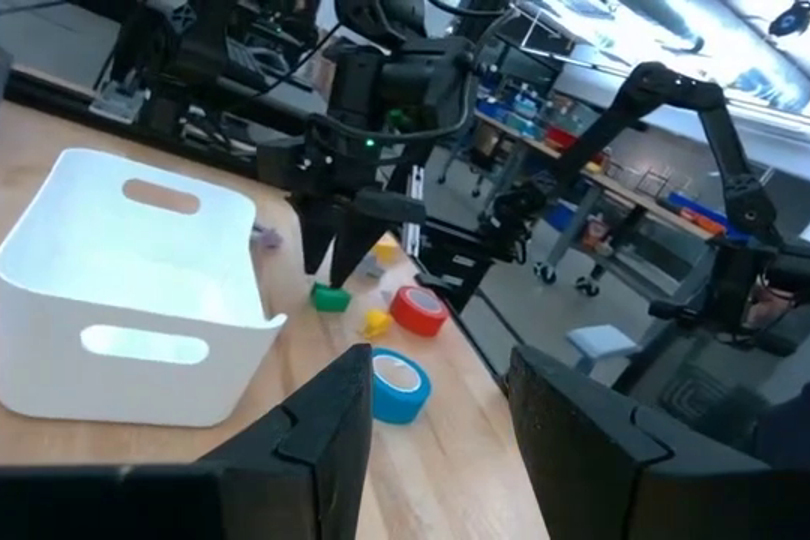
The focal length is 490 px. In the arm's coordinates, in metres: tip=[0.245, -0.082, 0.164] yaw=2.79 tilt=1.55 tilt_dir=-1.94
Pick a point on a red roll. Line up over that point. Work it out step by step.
Red roll: at (420, 314)
Spot straight below the gripper: below the picture
Gap right in the picture ≈ 0.086 m
Gap up in the picture ≈ 0.368 m
Picture right, in the arm's axes = (cos(yaw), sin(yaw)) = (cos(2.79), sin(2.79)) = (-0.939, 0.344)
Picture up, in the arm's axes = (-sin(yaw), cos(yaw)) = (-0.344, -0.939)
Move = gap right · picture right + gap up · picture up = 0.086 · (-0.939, 0.344) + 0.368 · (-0.344, -0.939) = (-0.207, -0.316) m
Goal = tip + move = (0.245, -0.082) + (-0.207, -0.316) = (0.038, -0.398) m
Length of the move = √((-0.207)² + (-0.316)²) = 0.378 m
Lined up to begin with (within 0.02 m)? 0.378 ≥ 0.02, so no
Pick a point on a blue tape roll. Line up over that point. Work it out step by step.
Blue tape roll: at (404, 384)
Spot straight below the gripper: below the picture
Gap right in the picture ≈ 0.064 m
Gap up in the picture ≈ 0.228 m
Picture right, in the arm's axes = (cos(yaw), sin(yaw)) = (cos(2.79), sin(2.79)) = (-0.939, 0.344)
Picture up, in the arm's axes = (-sin(yaw), cos(yaw)) = (-0.344, -0.939)
Move = gap right · picture right + gap up · picture up = 0.064 · (-0.939, 0.344) + 0.228 · (-0.344, -0.939) = (-0.139, -0.192) m
Goal = tip + move = (0.245, -0.082) + (-0.139, -0.192) = (0.106, -0.274) m
Length of the move = √((-0.139)² + (-0.192)²) = 0.237 m
Lined up to begin with (within 0.02 m)? 0.237 ≥ 0.02, so no
